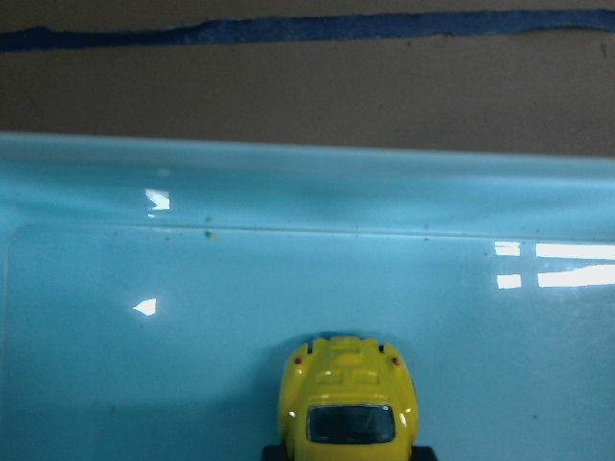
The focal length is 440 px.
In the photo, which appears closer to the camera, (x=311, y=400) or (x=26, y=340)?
(x=311, y=400)

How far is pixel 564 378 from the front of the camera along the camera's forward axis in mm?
173

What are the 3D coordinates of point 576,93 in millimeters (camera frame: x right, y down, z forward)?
(107, -54, 176)

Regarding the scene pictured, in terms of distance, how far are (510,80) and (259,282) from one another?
0.13 m

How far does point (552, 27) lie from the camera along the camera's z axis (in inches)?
6.98

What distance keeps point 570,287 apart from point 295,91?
13.2 cm

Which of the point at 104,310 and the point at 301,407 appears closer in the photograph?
the point at 301,407

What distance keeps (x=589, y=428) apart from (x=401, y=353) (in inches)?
3.11

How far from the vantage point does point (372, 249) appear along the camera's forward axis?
172mm

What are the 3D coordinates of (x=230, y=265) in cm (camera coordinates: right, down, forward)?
(-3.0, 1.3, 17.1)

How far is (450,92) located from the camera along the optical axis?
0.17m

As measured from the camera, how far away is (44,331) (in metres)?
0.17

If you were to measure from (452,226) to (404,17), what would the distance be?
8.5cm

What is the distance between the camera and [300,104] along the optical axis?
0.569ft

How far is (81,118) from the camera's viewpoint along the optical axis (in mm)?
172

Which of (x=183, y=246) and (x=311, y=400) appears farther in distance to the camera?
(x=183, y=246)

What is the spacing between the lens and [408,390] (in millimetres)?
147

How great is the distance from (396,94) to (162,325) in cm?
12.8

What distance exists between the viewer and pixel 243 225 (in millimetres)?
171

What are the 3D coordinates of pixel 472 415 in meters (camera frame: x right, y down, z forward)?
(0.063, 0.071, 0.171)

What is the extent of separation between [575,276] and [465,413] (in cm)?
6.9
